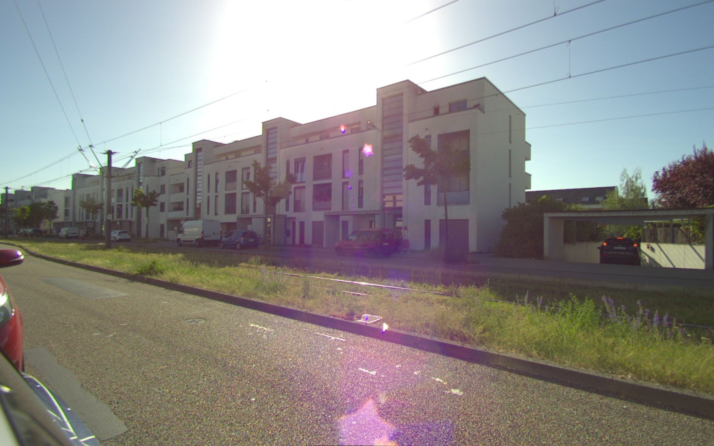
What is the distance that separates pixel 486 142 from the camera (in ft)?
88.6

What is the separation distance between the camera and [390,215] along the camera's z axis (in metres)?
27.2

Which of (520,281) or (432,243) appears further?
(432,243)

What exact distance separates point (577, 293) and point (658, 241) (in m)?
22.3

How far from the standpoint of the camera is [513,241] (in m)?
21.6

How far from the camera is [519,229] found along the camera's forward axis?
2239 cm

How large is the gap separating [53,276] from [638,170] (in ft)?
202

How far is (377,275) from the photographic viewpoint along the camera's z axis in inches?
497

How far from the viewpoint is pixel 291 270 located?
13.8m

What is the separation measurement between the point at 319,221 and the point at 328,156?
20.0 ft

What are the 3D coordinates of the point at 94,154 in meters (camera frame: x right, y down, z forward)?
(-18.25, -4.64, 26.32)

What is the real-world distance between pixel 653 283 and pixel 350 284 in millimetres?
9123

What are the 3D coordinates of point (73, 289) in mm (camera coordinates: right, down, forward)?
(-6811, 1607, 9071)

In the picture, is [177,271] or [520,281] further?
[520,281]

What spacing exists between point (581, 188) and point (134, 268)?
242 ft

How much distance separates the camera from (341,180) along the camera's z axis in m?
33.5

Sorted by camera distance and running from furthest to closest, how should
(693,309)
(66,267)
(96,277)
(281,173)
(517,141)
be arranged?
(281,173), (517,141), (66,267), (96,277), (693,309)

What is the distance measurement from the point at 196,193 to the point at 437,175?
4041cm

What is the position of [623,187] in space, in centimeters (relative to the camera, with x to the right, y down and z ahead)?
(3684, -448, 5016)

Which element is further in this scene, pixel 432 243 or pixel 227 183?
pixel 227 183

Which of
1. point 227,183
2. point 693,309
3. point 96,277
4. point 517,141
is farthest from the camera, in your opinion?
point 227,183

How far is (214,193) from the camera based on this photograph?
47227mm

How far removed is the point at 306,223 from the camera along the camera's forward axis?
36.2 m
